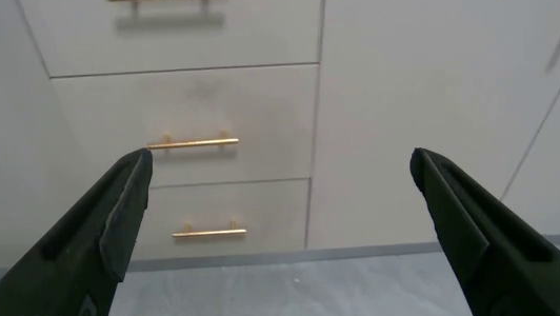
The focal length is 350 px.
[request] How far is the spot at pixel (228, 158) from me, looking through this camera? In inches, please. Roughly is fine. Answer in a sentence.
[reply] It's 26 inches away.
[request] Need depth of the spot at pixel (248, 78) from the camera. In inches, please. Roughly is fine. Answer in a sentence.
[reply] It's 22 inches away.
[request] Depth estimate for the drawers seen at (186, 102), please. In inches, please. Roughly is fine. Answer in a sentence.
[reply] The drawers seen at (186, 102) sits about 22 inches away.
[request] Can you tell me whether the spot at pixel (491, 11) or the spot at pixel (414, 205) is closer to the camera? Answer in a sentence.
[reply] The spot at pixel (491, 11) is the nearer one.
